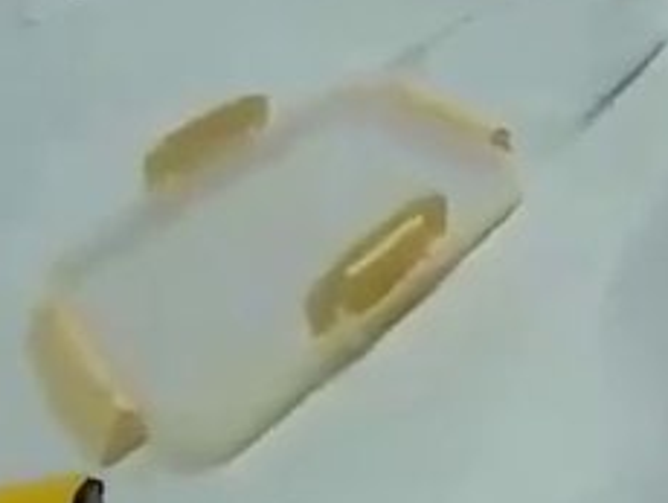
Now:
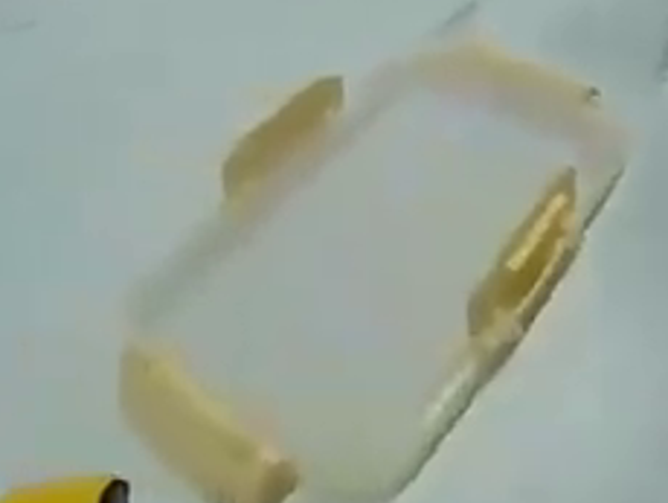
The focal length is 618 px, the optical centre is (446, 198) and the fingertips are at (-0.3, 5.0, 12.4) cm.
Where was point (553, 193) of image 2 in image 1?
[410, 214]
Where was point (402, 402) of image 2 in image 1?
[251, 383]
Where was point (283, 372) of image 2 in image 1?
[160, 343]
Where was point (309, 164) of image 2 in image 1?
[232, 171]
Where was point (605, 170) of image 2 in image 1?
[492, 202]
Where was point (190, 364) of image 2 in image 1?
[86, 324]
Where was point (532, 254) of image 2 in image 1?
[375, 265]
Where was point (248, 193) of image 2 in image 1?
[169, 187]
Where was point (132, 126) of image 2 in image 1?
[96, 121]
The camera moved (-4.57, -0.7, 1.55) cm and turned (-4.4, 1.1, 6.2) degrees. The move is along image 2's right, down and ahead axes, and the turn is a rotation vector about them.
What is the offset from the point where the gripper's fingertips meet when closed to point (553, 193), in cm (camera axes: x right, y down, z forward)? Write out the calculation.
Same point in image 1: (410, 214)
Lens distortion: small
With the camera's turn undone = (410, 214) rotated by (4.4, -1.1, -6.2) degrees = (397, 171)
Disparity in x = 397 − 553 = -156 px
Pixels from centre = 397 − 446 = -49 px
Depth = (focal length × move right − pixels from centre × move ahead) / disparity = (618 × (-4.57) − (-49) × 1.55) / (-156) = (-2824.26 − (-75.95)) / (-156) = -2748.31 / (-156) = 17.6 cm
Right of the camera = (x − centre x) × depth / focal length = (553 − 446) × 17.6 / 618 = 3.0 cm
Down from the camera = (y − centre y) × depth / focal length = (193 − 198) × 17.6 / 618 = -0.1 cm
From the fingertips = (right, down, depth) − fingertips = (3.0, -0.1, 17.6) − (-0.3, 5.0, 12.4) = (3.3, -5.1, 5.2) cm
Would the fingertips close on that exact spot? no
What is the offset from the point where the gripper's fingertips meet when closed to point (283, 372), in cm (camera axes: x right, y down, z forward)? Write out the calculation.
Same point in image 1: (160, 343)
Lens distortion: too large to triangulate
Depth by eye ≈ 17.3 cm
Right of the camera ≈ -4.8 cm
Down from the camera ≈ 5.1 cm
From the fingertips = (right, down, depth) − fingertips = (-4.8, 5.1, 17.3) − (-0.3, 5.0, 12.4) = (-4.5, 0.1, 4.9) cm
Would the fingertips close on that exact spot? no
